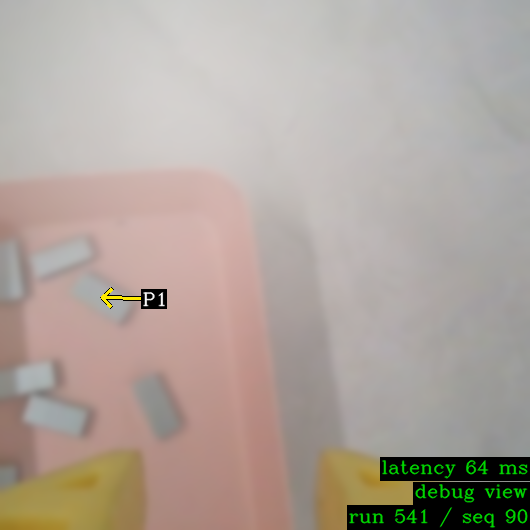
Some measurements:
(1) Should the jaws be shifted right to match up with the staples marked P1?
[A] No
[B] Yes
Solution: A
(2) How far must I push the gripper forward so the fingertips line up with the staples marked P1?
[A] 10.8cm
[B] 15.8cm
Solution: B
